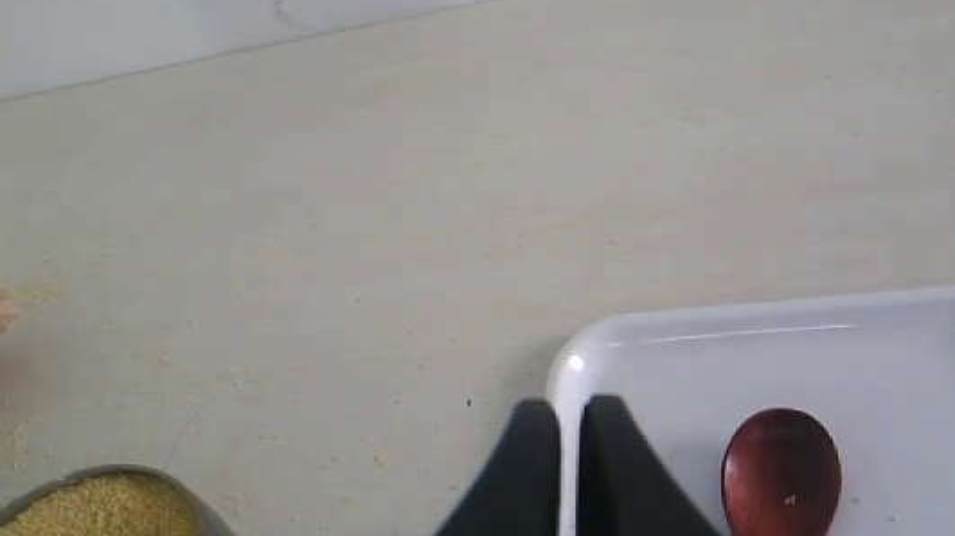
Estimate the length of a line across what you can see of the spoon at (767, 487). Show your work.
Physical size ≈ 4.1 cm
Opposite edges: (722, 465), (833, 520)
Size in the image = √((833 − 722)² + (520 − 465)²) = 124 px
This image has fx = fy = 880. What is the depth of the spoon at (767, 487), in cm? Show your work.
Distance from the camera = focal length × physical size ÷ size in the image = 880 × 4.1 ÷ 124 = 29.1 cm
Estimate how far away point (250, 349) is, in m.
0.463
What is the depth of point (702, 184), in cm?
44.9
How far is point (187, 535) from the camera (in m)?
0.308
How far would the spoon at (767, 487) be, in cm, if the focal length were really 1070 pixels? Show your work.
Distance from the camera = focal length × physical size ÷ size in the image = 1070 × 4.1 ÷ 124 = 35.4 cm
